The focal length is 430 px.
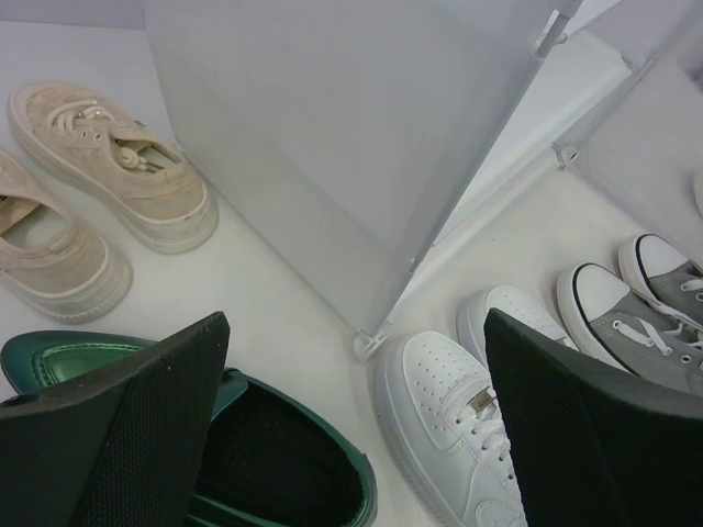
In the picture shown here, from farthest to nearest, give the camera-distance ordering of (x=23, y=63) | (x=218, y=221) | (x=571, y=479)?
(x=23, y=63) → (x=218, y=221) → (x=571, y=479)

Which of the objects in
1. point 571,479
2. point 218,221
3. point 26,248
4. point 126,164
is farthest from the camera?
point 218,221

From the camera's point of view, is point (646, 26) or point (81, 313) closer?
point (81, 313)

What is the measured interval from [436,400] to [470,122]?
9.22 inches

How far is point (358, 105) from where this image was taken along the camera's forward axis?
0.718 ft

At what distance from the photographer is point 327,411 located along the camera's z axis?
37.6 centimetres

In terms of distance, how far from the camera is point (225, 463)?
318 millimetres

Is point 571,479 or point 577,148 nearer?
point 571,479

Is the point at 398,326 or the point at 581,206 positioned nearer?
the point at 398,326

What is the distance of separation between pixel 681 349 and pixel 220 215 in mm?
475

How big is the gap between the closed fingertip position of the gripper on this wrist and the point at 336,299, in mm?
245

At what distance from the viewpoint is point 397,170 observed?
227 mm

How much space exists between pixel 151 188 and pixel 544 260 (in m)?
0.425

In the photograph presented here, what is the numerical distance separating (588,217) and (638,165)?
155 millimetres

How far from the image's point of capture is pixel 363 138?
0.231 metres

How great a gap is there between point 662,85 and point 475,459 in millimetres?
774

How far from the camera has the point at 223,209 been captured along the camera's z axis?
1.505 ft

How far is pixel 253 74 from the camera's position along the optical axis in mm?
270

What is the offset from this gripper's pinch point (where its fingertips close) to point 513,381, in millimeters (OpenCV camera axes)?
(45, 14, -30)

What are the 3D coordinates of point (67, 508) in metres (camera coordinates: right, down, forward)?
(-0.048, 0.041, 0.071)

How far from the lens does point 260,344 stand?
0.394 m

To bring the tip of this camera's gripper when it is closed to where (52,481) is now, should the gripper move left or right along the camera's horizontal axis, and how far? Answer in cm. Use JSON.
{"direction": "left", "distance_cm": 4.5}

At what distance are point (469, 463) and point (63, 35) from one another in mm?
679

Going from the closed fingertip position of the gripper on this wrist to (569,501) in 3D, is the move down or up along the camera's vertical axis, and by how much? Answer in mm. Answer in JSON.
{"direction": "down", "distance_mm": 30}

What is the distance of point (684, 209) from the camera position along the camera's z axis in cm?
59.1

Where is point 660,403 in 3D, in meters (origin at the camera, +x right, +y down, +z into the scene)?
(0.049, 0.022, 0.068)

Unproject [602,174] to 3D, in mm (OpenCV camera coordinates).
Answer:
(340, -127, 592)
